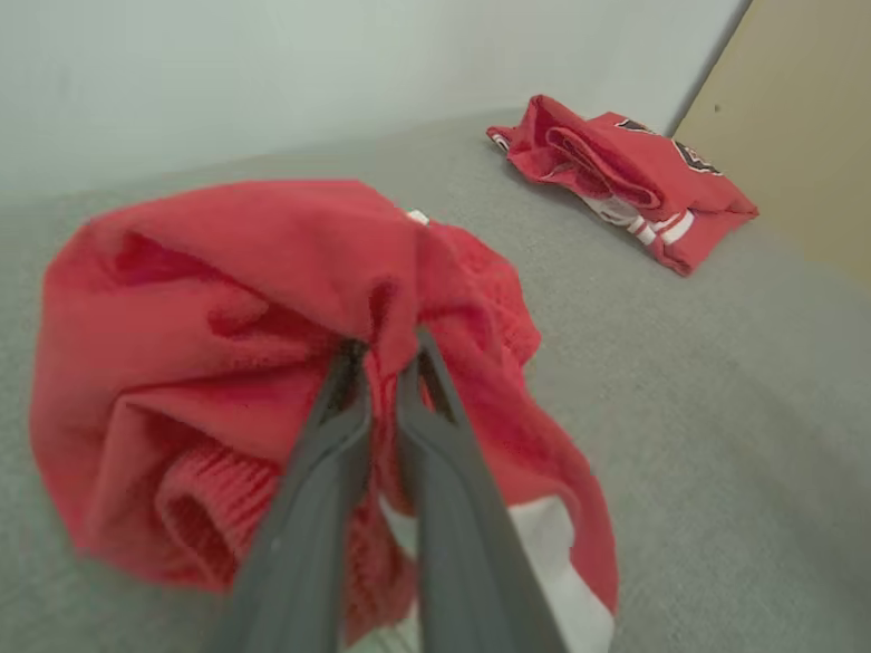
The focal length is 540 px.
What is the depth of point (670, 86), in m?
1.065
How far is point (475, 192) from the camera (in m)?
0.379
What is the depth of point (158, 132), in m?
0.457
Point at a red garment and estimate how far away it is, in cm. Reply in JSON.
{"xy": [640, 179], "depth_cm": 37.3}
